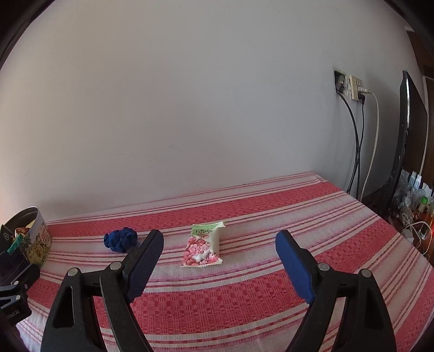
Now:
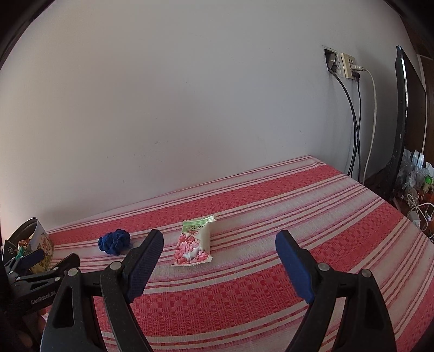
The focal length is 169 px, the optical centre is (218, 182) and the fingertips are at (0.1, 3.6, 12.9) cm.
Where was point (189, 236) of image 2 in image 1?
[200, 239]
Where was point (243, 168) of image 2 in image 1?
[249, 179]
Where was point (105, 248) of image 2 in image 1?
[111, 245]
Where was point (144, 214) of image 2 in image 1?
[150, 215]
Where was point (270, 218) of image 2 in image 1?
[275, 228]
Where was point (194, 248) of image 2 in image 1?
[204, 250]
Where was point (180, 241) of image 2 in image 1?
[190, 243]
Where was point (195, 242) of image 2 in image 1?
[205, 245]
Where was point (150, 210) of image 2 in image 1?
[157, 211]
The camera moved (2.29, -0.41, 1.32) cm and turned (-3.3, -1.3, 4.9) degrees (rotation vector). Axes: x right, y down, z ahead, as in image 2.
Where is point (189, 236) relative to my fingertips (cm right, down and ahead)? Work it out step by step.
In image 1: (200, 239)
Lens distortion: small
Without the rotation = (200, 239) rotated by (3.3, 1.3, -4.9) degrees = (209, 229)
Parallax in x = 209 - 189 = 20 px
Pixels from centre = 209 - 218 = -9 px
Depth = (focal length * move right - pixels from centre * move ahead) / parallax = (169 * 2.29 - (-9) * 1.32) / 20 = (387.01 - (-11.88)) / 20 = 398.89 / 20 = 19.9 cm
Right of the camera: about -3.5 cm
Down from the camera: about 6.7 cm
Offset = (right, down, depth) - fingertips = (-3.5, 6.7, 19.9) - (0.1, 3.6, 12.9) = (-3.6, 3.1, 7.0) cm
Would closing now pinch that exact spot? no
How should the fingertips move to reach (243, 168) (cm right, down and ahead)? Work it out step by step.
In image 1: (249, 179)
Lens distortion: small
Without the rotation = (249, 179) rotated by (3.3, 1.3, -4.9) degrees = (252, 166)
Parallax in x = 252 - 243 = 9 px, too small to triangulate
Depth: about 36.8 cm
Right of the camera = (x - centre x) * depth / focal length = (243 - 218) * 36.8 / 169 = 5.4 cm
Down from the camera = (y - centre y) * depth / focal length = (168 - 182) * 36.8 / 169 = -3.0 cm
Offset = (right, down, depth) - fingertips = (5.4, -3.0, 36.8) - (0.1, 3.6, 12.9) = (5.3, -6.6, 23.9) cm
Would closing now pinch that exact spot? no
